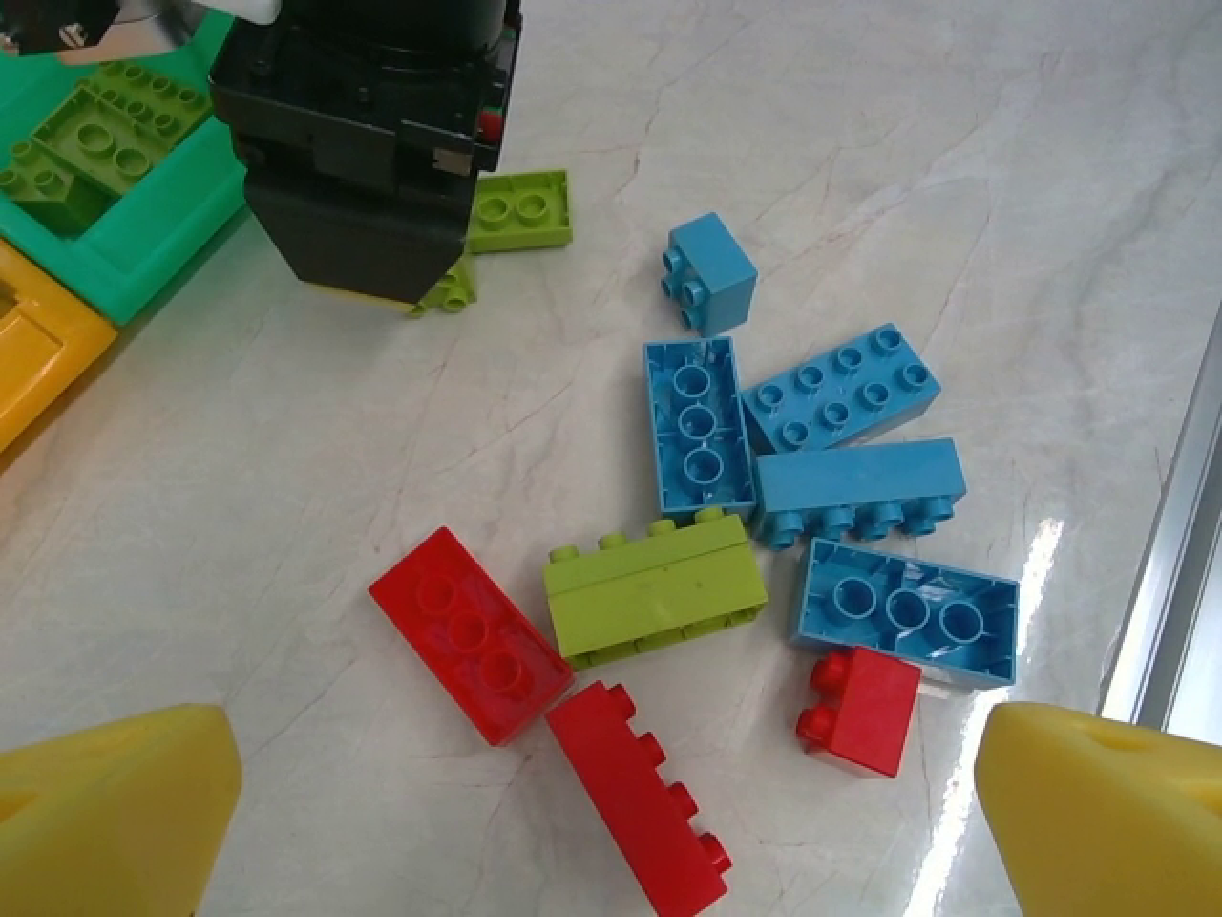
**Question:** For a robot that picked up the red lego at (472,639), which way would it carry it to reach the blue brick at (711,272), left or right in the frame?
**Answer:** right

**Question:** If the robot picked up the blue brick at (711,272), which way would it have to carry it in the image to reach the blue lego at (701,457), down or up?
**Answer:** down

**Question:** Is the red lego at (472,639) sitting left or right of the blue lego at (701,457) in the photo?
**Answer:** left

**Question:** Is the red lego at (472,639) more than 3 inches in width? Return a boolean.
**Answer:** false

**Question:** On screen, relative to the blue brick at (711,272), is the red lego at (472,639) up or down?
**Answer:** down

